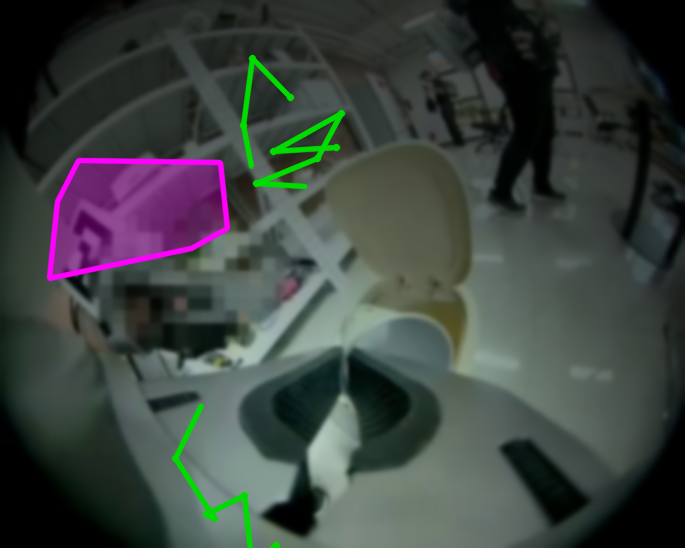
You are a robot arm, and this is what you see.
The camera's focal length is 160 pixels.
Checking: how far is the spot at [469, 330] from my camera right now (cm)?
About 17.9 centimeters
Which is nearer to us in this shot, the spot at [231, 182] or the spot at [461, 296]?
The spot at [461, 296]
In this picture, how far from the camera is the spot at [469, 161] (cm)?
About 164.4 centimeters
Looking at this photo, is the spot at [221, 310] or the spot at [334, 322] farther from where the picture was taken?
The spot at [334, 322]
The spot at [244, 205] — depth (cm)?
About 105.9 centimeters
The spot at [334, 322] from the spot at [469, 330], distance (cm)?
About 73.0 centimeters
